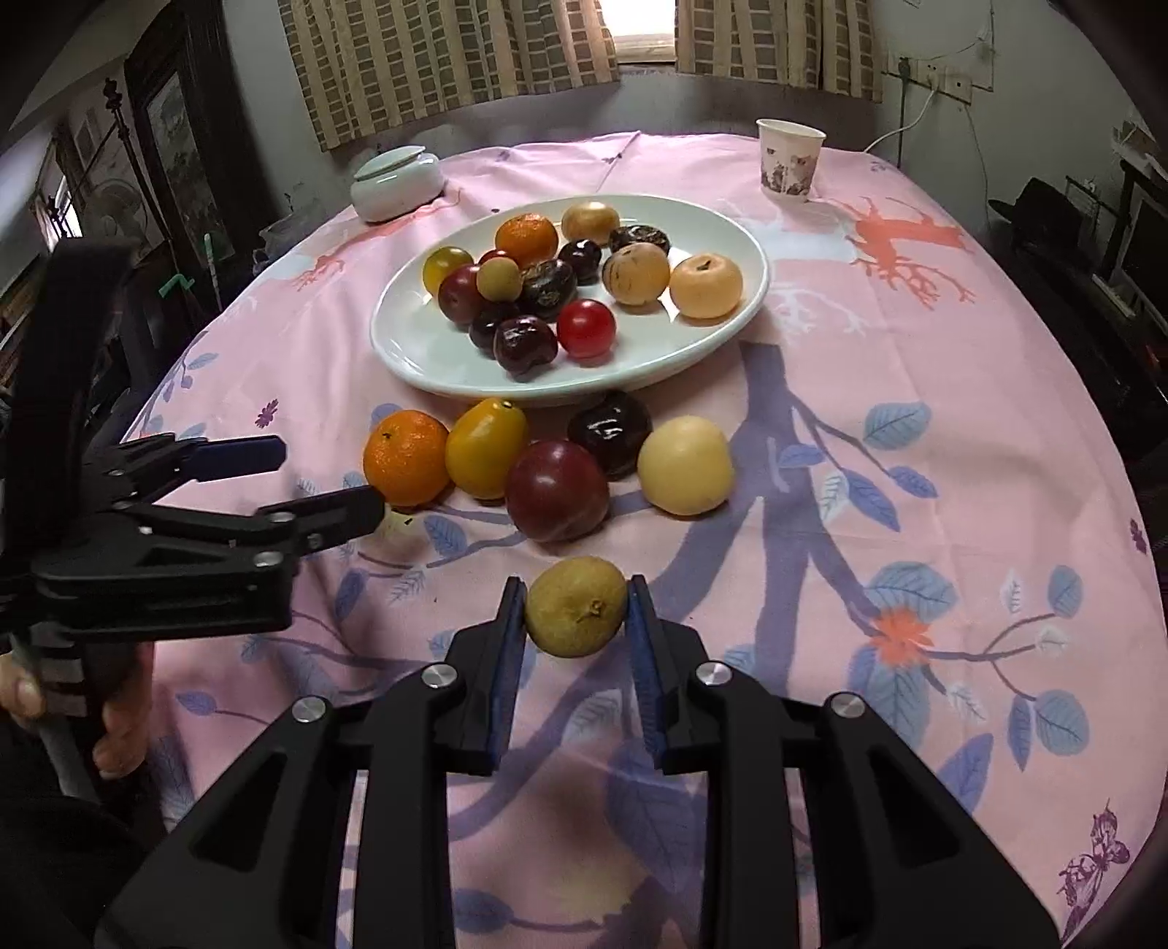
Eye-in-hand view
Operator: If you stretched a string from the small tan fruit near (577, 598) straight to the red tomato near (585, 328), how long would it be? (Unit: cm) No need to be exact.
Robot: The small tan fruit near (577, 598) and the red tomato near (585, 328) are 15 cm apart.
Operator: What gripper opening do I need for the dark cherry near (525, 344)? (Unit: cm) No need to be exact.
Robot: Edge to edge, the dark cherry near (525, 344) spans 3 cm.
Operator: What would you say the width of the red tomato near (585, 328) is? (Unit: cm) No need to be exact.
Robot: To grasp the red tomato near (585, 328), the gripper must open about 3 cm.
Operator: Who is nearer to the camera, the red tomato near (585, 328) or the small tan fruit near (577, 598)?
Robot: Of the red tomato near (585, 328) and the small tan fruit near (577, 598), nearest the camera position is the small tan fruit.
